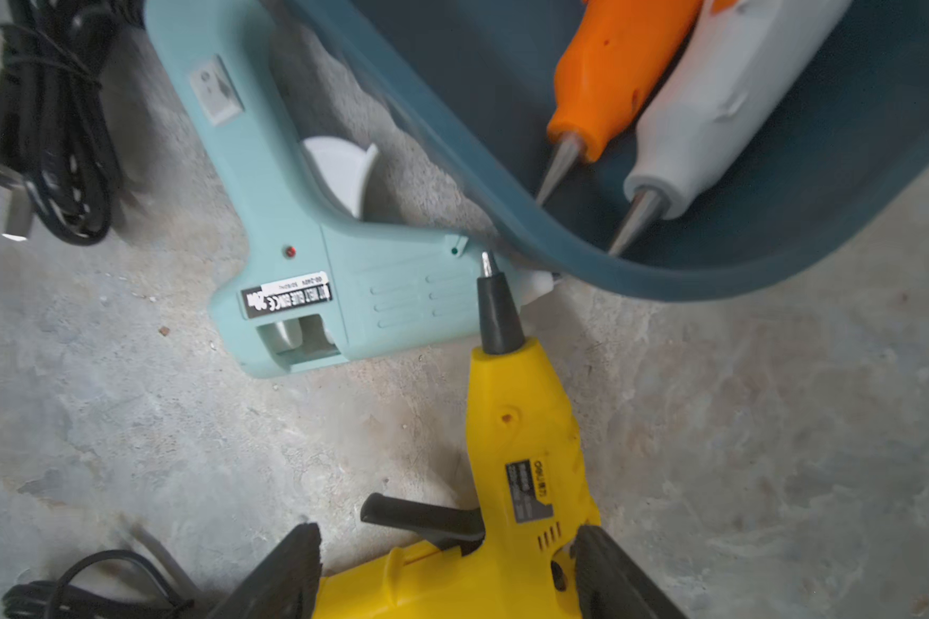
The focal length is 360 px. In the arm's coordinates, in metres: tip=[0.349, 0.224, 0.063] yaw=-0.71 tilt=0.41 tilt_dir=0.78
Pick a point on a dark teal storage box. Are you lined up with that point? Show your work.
Dark teal storage box: at (456, 62)
Going straight down, the gripper lands at: (443, 464)
Offset right in the image ~ 0.004 m
Offset up in the image ~ 0.143 m
Image right, in the arm's axes = (cos(yaw), sin(yaw)) = (cos(-0.71), sin(-0.71)) = (0.758, -0.652)
Image up, in the arm's axes = (-sin(yaw), cos(yaw)) = (0.652, 0.758)
Move = offset right * image right + offset up * image up = 0.004 * (0.758, -0.652) + 0.143 * (0.652, 0.758) = (0.096, 0.106) m
Target = tip + move = (0.349, 0.224) + (0.096, 0.106) = (0.445, 0.330) m
Length of the move = sqrt(0.096**2 + 0.106**2) = 0.143 m
Lined up (within 0.02 m)? 0.143 >= 0.02, so no
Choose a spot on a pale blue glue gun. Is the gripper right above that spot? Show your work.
Pale blue glue gun: at (346, 290)
Going straight down, the gripper lands at: (443, 464)
Offset right in the image ~ -0.033 m
Offset up in the image ~ 0.064 m
Image right, in the arm's axes = (cos(yaw), sin(yaw)) = (cos(-0.71), sin(-0.71)) = (0.758, -0.652)
Image up, in the arm's axes = (-sin(yaw), cos(yaw)) = (0.652, 0.758)
Move = offset right * image right + offset up * image up = -0.033 * (0.758, -0.652) + 0.064 * (0.652, 0.758) = (0.017, 0.070) m
Target = tip + move = (0.349, 0.224) + (0.017, 0.070) = (0.366, 0.294) m
Length of the move = sqrt(0.017**2 + 0.070**2) = 0.072 m
Lined up (within 0.02 m)? 0.072 >= 0.02, so no
